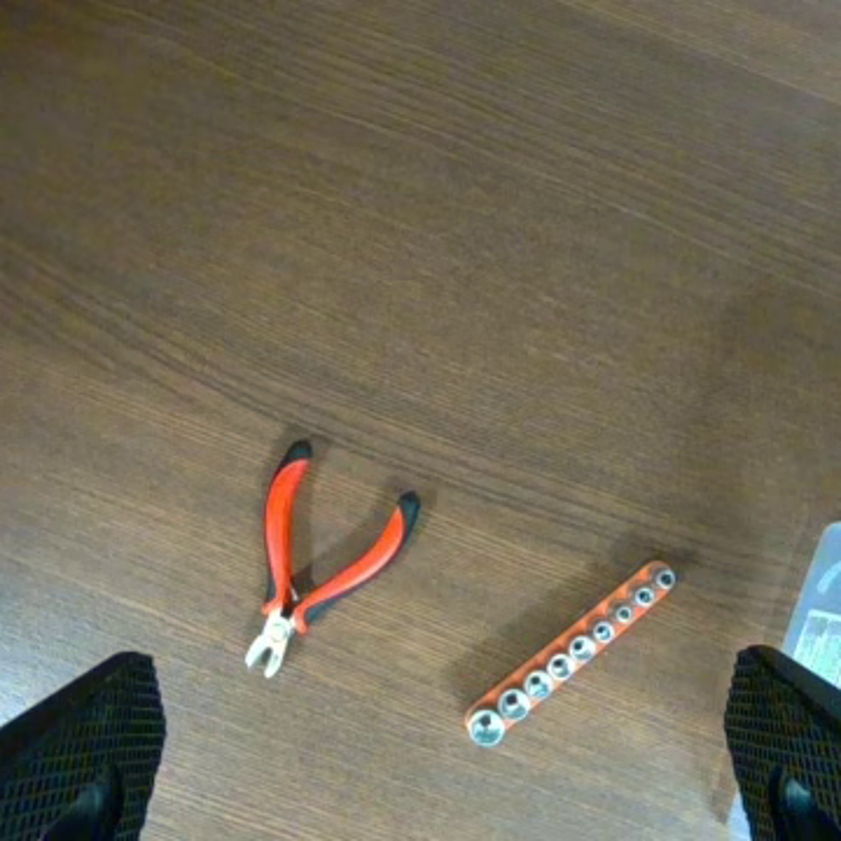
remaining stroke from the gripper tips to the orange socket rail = 20.5cm
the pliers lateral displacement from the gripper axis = 7.6cm left
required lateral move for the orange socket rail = right
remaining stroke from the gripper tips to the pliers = 21.1cm
